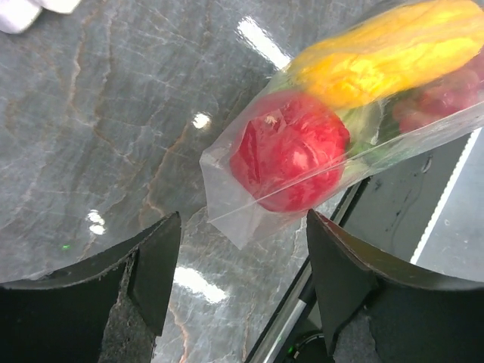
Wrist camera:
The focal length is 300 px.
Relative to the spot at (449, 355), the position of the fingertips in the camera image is higher.
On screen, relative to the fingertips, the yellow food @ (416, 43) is higher.
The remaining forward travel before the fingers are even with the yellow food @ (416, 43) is 9 centimetres.
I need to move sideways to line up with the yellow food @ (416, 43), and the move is 10 centimetres to the right.
